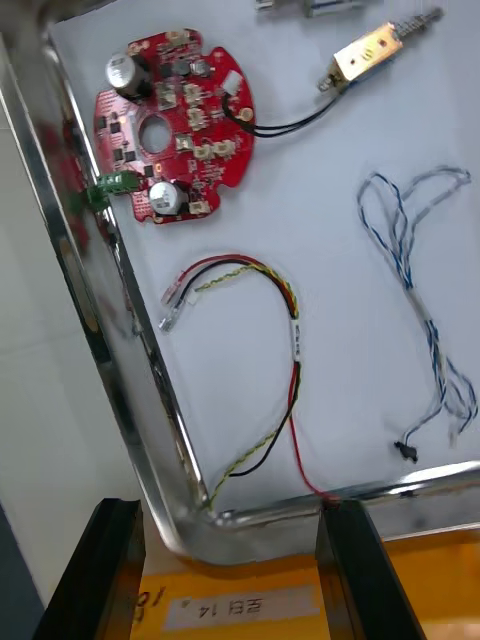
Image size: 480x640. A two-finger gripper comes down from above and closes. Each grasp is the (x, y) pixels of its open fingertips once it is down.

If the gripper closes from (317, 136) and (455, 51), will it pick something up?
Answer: No

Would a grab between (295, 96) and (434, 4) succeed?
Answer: Yes

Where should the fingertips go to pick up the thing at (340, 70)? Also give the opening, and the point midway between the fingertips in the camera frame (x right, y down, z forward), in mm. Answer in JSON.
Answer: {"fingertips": [[346, 24], [382, 94]], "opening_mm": 37, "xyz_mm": [64, -126, 189]}

